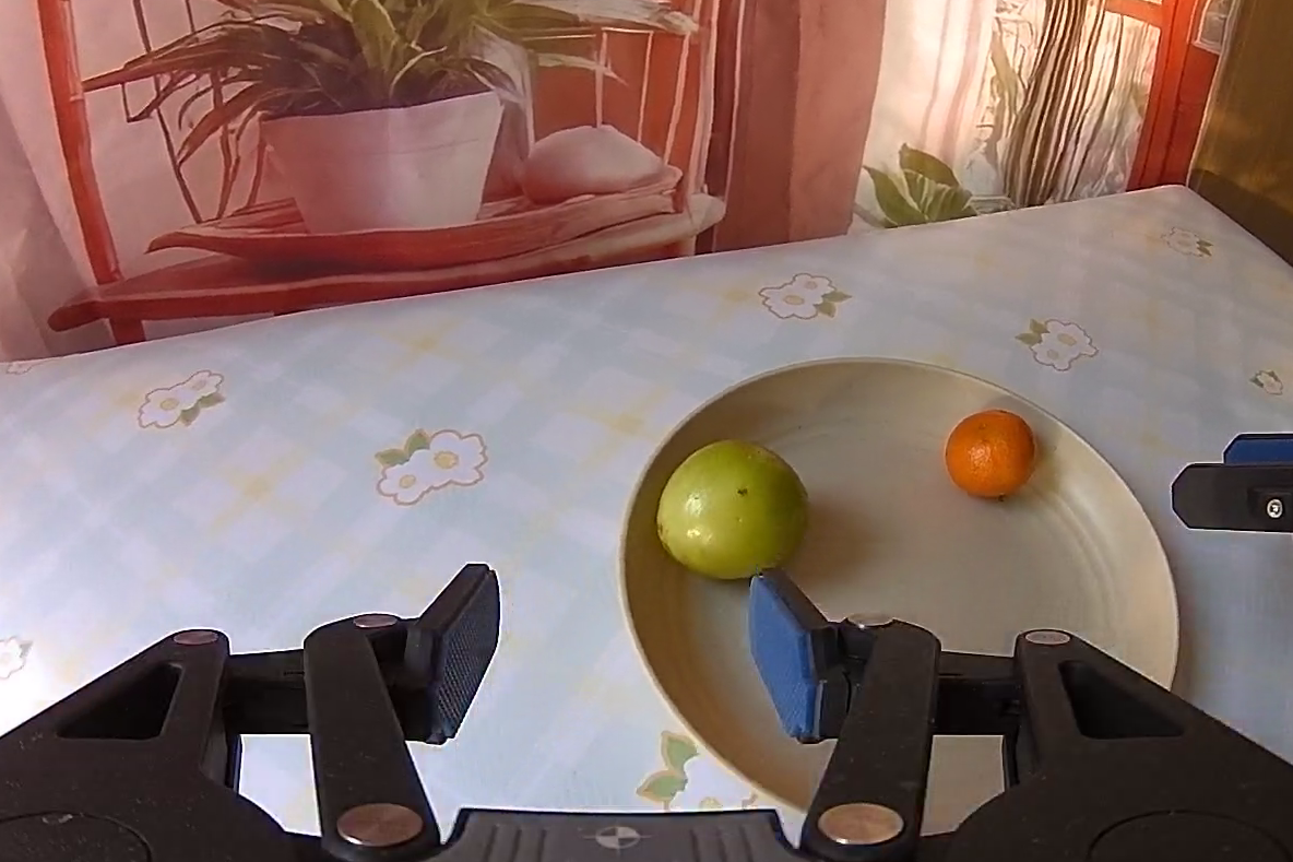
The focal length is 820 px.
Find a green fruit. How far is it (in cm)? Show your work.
Location: (735, 502)
Edges: (668, 479), (798, 544)
Size in pixels = √((798 - 668)² + (544 - 479)²) = 145 px
Physical size ≈ 4.7 cm
Depth = focal length × physical size / size in pixels = 820 × 4.7 / 145 = 26.6 cm
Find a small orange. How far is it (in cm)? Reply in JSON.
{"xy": [991, 447], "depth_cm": 28.0}
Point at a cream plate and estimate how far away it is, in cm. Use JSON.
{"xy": [1069, 556], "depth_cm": 27.0}
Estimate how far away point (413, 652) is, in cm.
10.0
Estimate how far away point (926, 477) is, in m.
0.300
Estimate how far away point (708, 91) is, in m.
0.484
